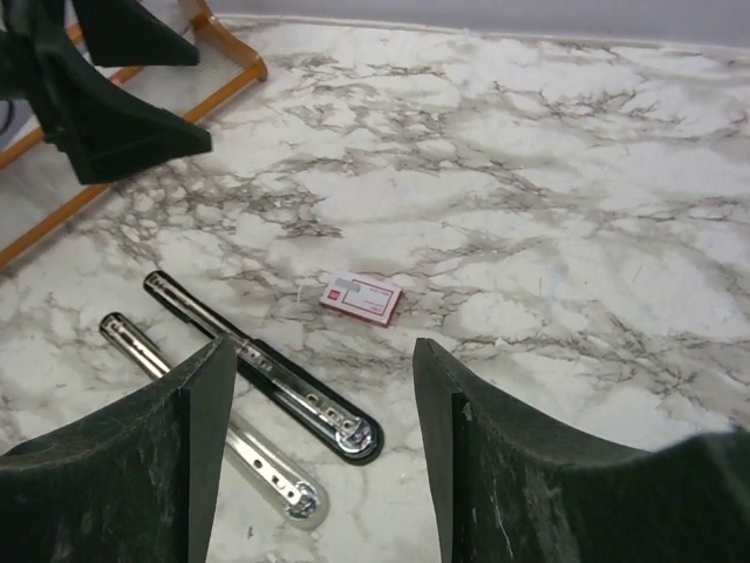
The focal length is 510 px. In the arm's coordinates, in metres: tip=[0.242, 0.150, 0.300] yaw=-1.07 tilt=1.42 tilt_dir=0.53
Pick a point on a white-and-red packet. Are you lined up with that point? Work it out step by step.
White-and-red packet: at (360, 296)
Where the gripper would land if it went straight down: (414, 498)
Offset right in the image ≈ -0.037 m
Offset up in the image ≈ 0.176 m
Image right, in the arm's axes = (cos(yaw), sin(yaw)) = (cos(-1.07), sin(-1.07)) = (0.480, -0.877)
Image up, in the arm's axes = (-sin(yaw), cos(yaw)) = (0.877, 0.480)
Move = offset right × image right + offset up × image up = -0.037 × (0.480, -0.877) + 0.176 × (0.877, 0.480) = (0.137, 0.117) m
Goal = tip + move = (0.242, 0.150) + (0.137, 0.117) = (0.379, 0.267) m
Length of the move = √(0.137² + 0.117²) = 0.180 m
Lined up (within 0.02 m)? 0.180 ≥ 0.02, so no
